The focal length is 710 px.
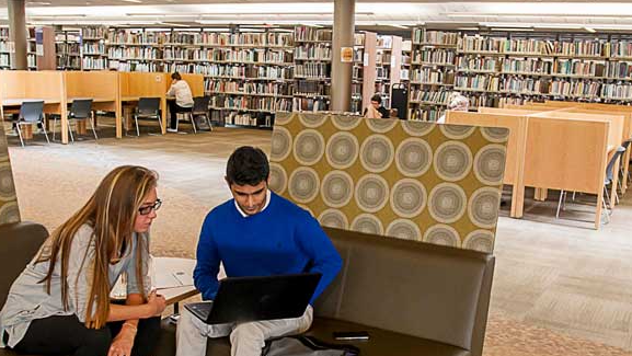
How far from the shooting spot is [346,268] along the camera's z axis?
2.94 metres

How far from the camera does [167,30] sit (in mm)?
18425

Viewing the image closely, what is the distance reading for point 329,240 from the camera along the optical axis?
278 centimetres

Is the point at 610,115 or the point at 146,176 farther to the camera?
the point at 610,115

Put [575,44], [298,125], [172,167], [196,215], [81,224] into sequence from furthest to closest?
[575,44] → [172,167] → [196,215] → [298,125] → [81,224]

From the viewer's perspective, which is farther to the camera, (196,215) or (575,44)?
(575,44)

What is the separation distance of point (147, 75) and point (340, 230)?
12036 millimetres

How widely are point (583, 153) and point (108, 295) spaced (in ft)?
17.5

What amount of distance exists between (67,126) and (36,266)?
10.2 metres

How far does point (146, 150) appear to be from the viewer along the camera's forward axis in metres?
11.4

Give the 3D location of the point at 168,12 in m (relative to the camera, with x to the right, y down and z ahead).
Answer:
(-3.48, -3.89, 17.27)

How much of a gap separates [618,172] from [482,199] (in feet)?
21.0

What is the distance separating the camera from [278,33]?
1669 cm

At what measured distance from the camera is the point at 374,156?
3.17 m

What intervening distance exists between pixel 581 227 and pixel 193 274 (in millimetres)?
4962

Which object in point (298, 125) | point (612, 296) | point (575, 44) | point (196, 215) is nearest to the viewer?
point (298, 125)

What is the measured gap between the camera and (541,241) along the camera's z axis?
6.25 meters

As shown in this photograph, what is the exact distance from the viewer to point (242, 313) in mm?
2481

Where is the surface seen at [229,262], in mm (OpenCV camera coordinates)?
(-333, 330, 2772)

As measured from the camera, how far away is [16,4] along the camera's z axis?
14.9m

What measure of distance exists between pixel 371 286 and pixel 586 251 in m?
3.68

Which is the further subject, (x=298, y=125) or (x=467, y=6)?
(x=467, y=6)

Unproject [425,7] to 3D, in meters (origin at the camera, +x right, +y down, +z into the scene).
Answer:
(2.24, -3.45, 14.62)
